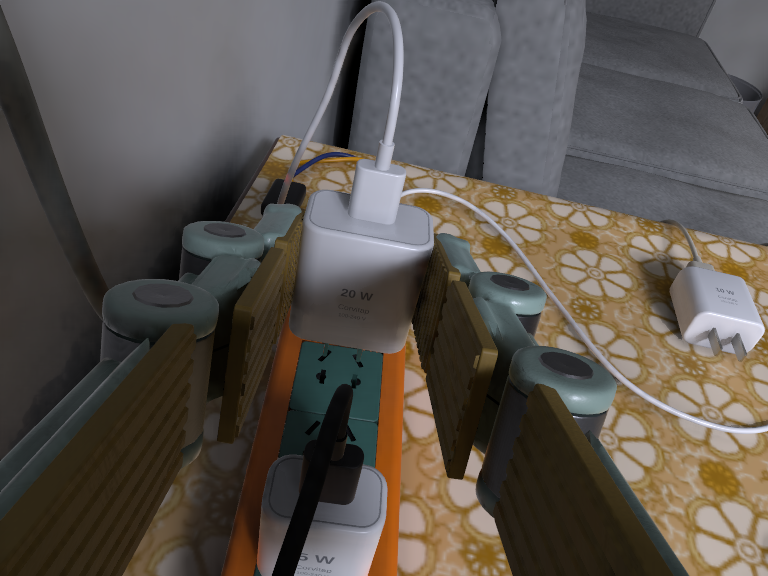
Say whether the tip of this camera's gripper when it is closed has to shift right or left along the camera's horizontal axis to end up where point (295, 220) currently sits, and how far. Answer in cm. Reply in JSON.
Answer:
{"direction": "left", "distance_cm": 2.0}

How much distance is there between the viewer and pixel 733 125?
1469 millimetres

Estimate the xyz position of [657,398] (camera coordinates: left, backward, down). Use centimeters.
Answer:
(-13.4, -32.0, 5.4)

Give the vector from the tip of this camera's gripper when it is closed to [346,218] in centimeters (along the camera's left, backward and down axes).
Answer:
(0.4, -0.8, -2.3)

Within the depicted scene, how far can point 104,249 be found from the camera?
279 millimetres

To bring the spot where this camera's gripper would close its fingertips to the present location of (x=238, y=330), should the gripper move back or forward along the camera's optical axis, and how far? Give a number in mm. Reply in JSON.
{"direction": "back", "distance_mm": 69}

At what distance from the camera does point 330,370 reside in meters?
0.261

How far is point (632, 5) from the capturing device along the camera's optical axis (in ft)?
6.553

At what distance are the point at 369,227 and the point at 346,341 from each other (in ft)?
0.142

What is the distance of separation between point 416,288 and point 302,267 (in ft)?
0.123

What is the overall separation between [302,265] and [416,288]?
0.038 m

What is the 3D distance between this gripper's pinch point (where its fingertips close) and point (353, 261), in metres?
0.011

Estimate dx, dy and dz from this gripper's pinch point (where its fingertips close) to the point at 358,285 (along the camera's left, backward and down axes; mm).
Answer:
(1, -11, -1)

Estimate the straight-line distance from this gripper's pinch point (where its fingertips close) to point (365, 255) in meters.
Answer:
0.012

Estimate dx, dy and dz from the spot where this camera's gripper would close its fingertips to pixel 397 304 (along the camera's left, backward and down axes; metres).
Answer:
(-0.012, -0.015, 0.005)

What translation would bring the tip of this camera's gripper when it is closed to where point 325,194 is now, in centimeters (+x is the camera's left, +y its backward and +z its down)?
(1.2, -1.7, -3.2)

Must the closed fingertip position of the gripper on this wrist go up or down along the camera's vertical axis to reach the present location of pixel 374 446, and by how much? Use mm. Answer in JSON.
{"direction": "down", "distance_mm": 57}

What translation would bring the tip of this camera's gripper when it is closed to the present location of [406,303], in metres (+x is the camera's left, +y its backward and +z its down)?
(-0.015, -0.016, 0.005)

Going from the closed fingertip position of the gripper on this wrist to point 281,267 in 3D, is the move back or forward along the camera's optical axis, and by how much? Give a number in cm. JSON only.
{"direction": "back", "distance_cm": 3.6}

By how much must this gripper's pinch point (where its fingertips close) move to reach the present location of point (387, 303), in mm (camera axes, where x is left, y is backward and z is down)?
(-9, -15, 5)
